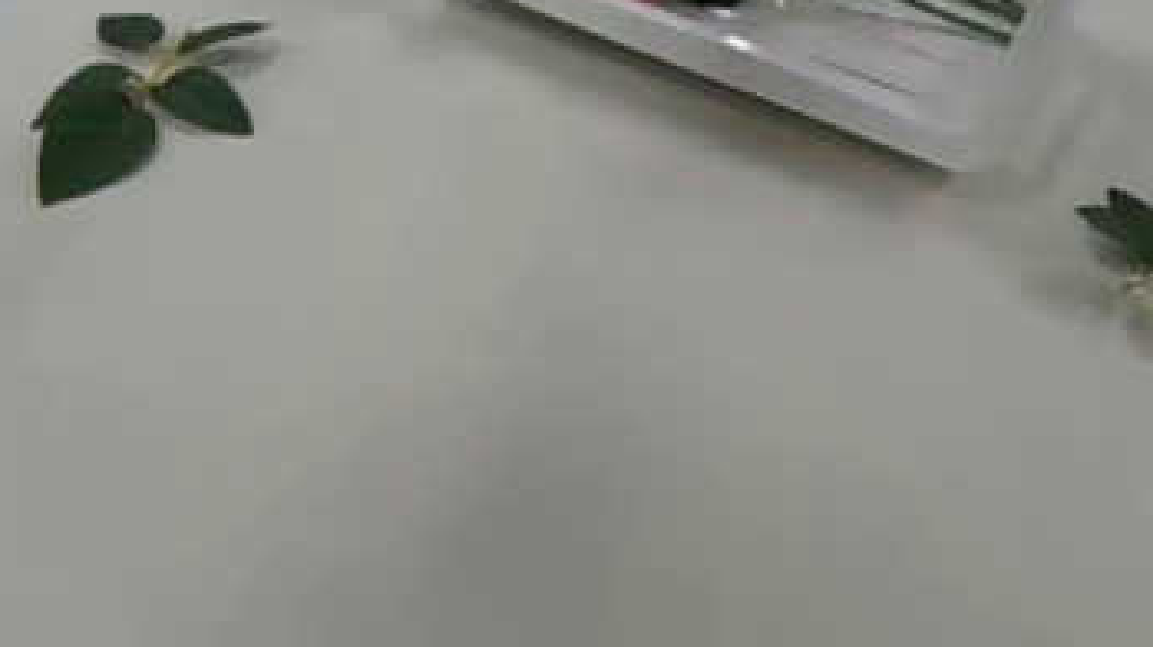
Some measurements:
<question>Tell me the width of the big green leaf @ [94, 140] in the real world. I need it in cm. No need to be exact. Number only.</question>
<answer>5</answer>
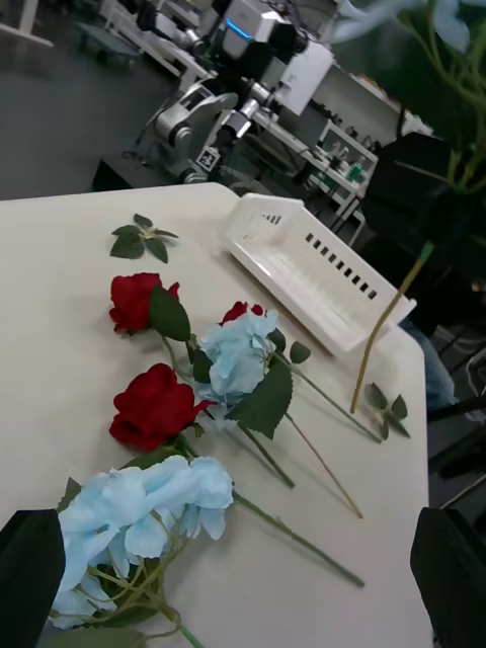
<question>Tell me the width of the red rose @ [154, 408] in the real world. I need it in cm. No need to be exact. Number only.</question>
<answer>7</answer>
